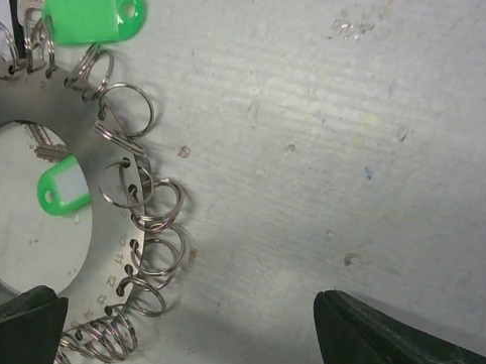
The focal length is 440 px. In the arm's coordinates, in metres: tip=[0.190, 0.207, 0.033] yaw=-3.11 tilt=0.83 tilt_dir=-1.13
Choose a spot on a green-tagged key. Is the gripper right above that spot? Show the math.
Green-tagged key: at (88, 20)
Spot straight below the gripper: (221, 276)
Gap right in the image ≈ -0.060 m
Gap up in the image ≈ 0.107 m
Image right, in the arm's axes = (cos(yaw), sin(yaw)) = (cos(-3.11), sin(-3.11)) = (-1.000, -0.032)
Image up, in the arm's axes = (-sin(yaw), cos(yaw)) = (0.032, -1.000)
Move = gap right × image right + gap up × image up = -0.060 × (-1.000, -0.032) + 0.107 × (0.032, -1.000) = (0.063, -0.105) m
New position = tip + move = (0.190, 0.207) + (0.063, -0.105) = (0.253, 0.102) m
Length of the move = √(0.063² + (-0.105)²) = 0.122 m
Lined up (within 0.02 m)? 0.122 ≥ 0.02, so no
